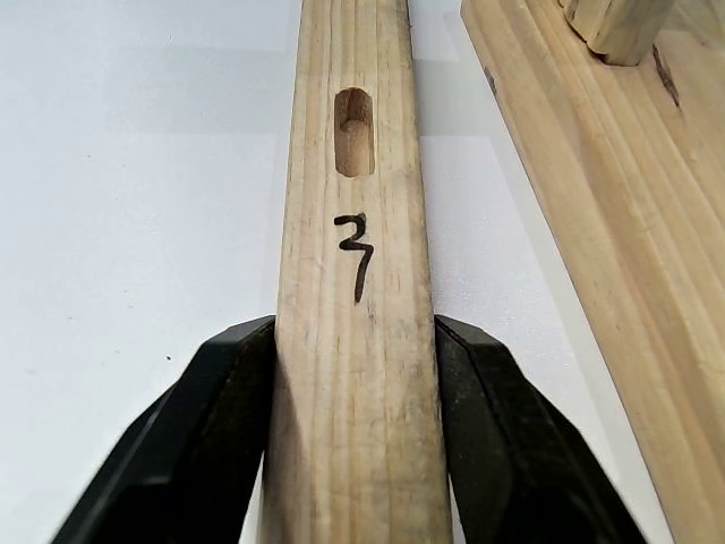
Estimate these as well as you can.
Prompt: Distance from camera to the loose leg near [352, 228]: does it exceed 20 cm? (yes/no)
Response: No.

Prompt: Compute the depth of the spot at pixel [404, 251] in camera coordinates. Use a full sentence.
Response: The estimated depth of the spot at pixel [404, 251] from the camera is 9.1 cm.

Prompt: i need the depth for the spot at pixel [480, 221]
Use a full sentence.
Response: Looking through the camera, the spot at pixel [480, 221] is about 12.0 cm away.

Prompt: Guess how far the spot at pixel [316, 65] is from the lens. Use a full sentence.
Response: The estimated depth of the spot at pixel [316, 65] from the camera is 11.5 cm.

Prompt: Would you say the spot at pixel [452, 389] or the spot at pixel [434, 152] is farther from the camera? Use a full sentence.
Response: Looking at the spot at pixel [452, 389] and the spot at pixel [434, 152], the one further back is the spot at pixel [434, 152].

Prompt: For the spot at pixel [617, 96] and the spot at pixel [700, 512], how much farther from the camera is the first? Use a full sentence.
Response: The additional distance from the camera to the spot at pixel [617, 96], beyond the spot at pixel [700, 512], is 2.6 cm.

Prompt: What distance is there between the spot at pixel [434, 152] and the loose leg near [352, 228]? Use a full sentence.
Response: Taking depth into account, the spot at pixel [434, 152] and the loose leg near [352, 228] are 6.0 cm apart.

